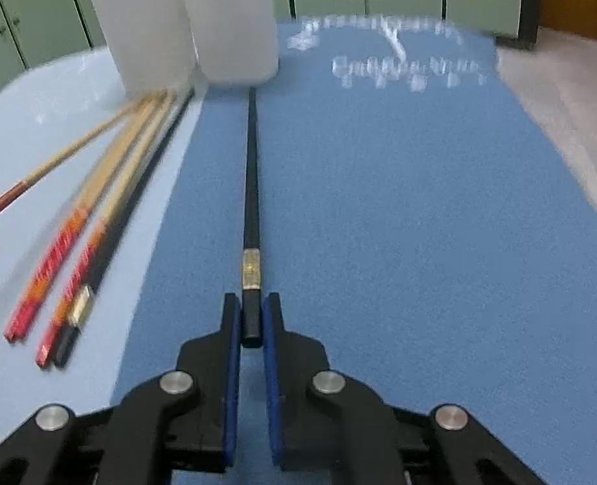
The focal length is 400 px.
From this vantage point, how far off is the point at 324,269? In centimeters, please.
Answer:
17.5 centimeters
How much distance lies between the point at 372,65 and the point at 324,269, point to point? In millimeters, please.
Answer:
214 millimeters
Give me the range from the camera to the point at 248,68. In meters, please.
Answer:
0.295 meters
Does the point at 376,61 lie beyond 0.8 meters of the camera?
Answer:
Nope
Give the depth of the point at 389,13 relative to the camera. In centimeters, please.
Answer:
157.9 centimeters
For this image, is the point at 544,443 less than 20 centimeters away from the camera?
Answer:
Yep
